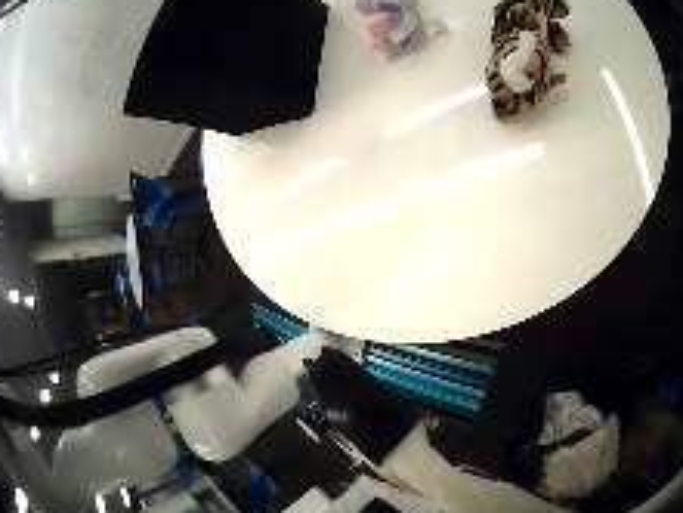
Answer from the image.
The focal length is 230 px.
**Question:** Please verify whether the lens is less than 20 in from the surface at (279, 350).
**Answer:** Yes

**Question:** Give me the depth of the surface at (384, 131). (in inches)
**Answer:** 12.1 in

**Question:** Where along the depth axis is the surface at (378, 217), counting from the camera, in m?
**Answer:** 0.330 m

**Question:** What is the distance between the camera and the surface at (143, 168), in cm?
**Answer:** 283.8 cm

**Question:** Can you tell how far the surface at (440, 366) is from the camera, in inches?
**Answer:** 14.7 in

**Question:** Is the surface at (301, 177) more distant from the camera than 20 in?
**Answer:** No

